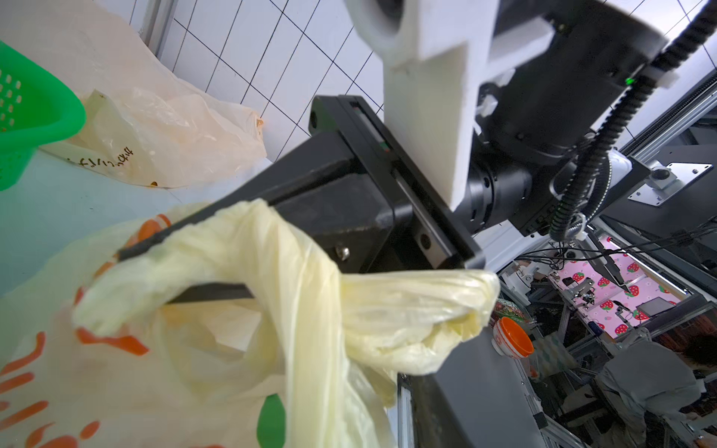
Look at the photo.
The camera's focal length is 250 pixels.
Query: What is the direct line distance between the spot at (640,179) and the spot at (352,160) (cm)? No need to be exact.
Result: approximately 41 cm
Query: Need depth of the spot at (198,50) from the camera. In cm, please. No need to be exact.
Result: approximately 59 cm
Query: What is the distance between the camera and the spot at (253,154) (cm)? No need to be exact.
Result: approximately 52 cm
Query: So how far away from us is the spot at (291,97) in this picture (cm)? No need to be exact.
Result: approximately 62 cm
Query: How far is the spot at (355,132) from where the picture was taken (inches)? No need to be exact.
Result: approximately 4 in
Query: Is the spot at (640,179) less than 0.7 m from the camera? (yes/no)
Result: yes
